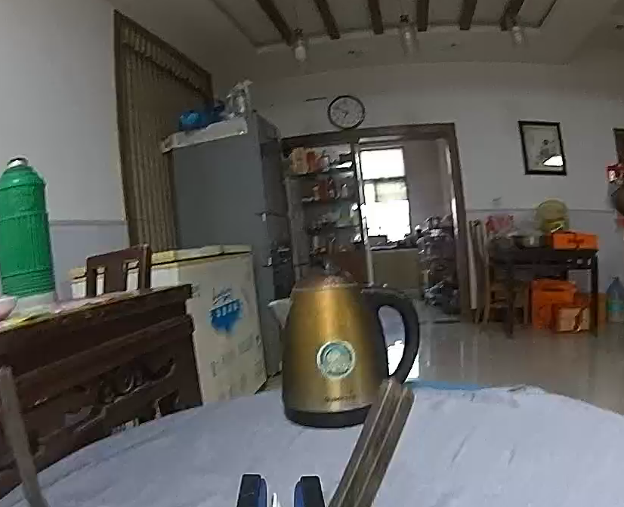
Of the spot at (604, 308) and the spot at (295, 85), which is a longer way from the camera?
The spot at (295, 85)
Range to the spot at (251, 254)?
Approx. 2.75 meters
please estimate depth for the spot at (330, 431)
Approx. 0.59 meters
